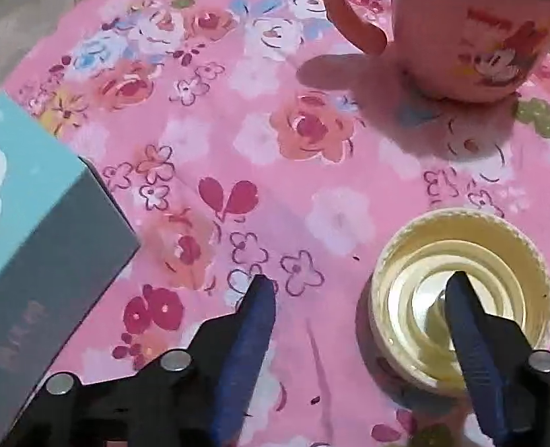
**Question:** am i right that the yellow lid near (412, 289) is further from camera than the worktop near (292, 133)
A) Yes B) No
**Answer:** B

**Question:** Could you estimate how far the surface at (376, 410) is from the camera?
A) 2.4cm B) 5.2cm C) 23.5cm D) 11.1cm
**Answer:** D

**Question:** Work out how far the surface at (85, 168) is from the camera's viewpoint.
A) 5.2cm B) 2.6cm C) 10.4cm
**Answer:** C

